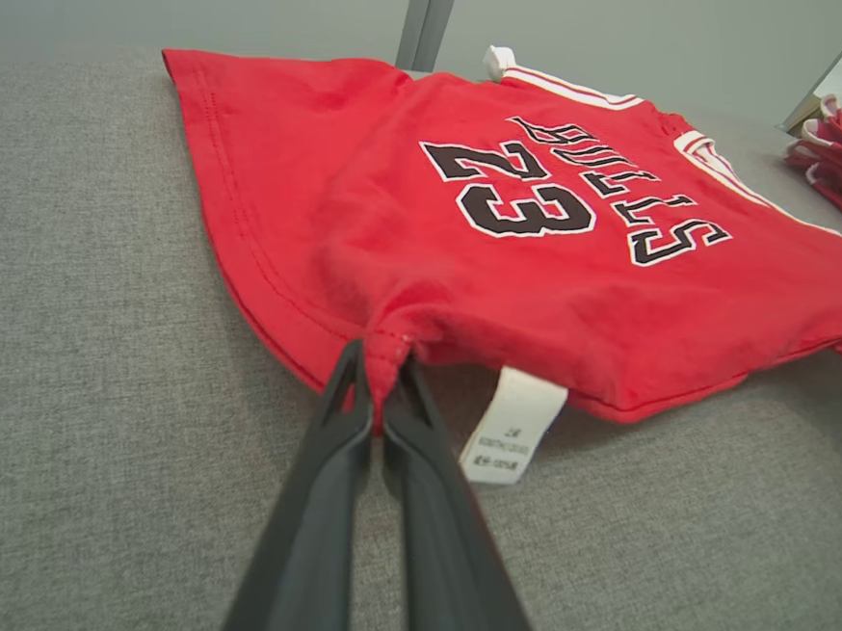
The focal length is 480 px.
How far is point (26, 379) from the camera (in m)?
0.149
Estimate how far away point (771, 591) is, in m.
0.166
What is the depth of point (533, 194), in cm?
25.8
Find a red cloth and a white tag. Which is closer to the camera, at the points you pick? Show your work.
Red cloth: pixel (574, 256), depth ≈ 22.7 cm
White tag: pixel (527, 403), depth ≈ 15.2 cm
Depths: 15.2 < 22.7
Answer: white tag
